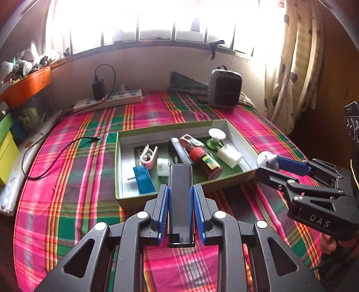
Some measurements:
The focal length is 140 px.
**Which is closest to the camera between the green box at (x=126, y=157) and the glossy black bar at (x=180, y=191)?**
glossy black bar

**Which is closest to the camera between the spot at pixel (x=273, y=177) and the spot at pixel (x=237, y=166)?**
spot at pixel (x=273, y=177)

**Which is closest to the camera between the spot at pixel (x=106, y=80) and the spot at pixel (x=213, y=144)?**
spot at pixel (x=213, y=144)

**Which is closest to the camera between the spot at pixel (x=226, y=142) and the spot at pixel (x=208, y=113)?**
spot at pixel (x=226, y=142)

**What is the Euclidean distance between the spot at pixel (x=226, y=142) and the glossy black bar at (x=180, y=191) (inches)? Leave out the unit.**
8.6

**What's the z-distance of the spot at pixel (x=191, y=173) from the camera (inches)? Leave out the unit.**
5.1

